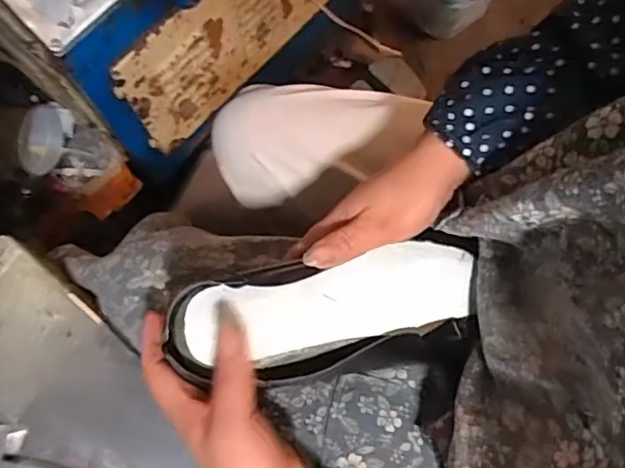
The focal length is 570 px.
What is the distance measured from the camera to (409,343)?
0.392 m

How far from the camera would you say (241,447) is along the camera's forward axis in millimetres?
328

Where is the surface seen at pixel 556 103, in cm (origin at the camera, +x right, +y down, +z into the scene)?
(16.1, -8.7, 37.8)

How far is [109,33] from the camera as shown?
2.501ft

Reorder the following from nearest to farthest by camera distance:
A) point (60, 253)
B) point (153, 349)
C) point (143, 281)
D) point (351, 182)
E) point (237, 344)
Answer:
point (237, 344), point (153, 349), point (143, 281), point (351, 182), point (60, 253)

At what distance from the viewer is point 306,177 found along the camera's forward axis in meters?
0.546

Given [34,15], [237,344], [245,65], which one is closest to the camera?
[237,344]

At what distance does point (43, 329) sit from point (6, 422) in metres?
0.080

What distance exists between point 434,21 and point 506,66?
1.109 meters

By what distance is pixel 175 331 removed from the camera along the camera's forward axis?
0.373m

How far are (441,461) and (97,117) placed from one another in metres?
0.791

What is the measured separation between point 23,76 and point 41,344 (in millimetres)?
687

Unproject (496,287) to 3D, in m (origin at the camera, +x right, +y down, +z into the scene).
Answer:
(0.126, 0.037, 0.393)

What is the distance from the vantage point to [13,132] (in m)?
0.923

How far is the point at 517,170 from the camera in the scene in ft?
1.215

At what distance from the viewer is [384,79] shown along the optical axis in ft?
4.399

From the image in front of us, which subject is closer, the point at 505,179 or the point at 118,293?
the point at 505,179

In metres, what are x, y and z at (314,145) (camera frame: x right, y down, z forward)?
(0.002, -0.084, 0.542)

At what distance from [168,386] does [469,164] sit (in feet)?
0.834

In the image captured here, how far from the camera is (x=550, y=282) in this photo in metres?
0.356

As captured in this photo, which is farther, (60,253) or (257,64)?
(257,64)

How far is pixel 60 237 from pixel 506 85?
0.714m
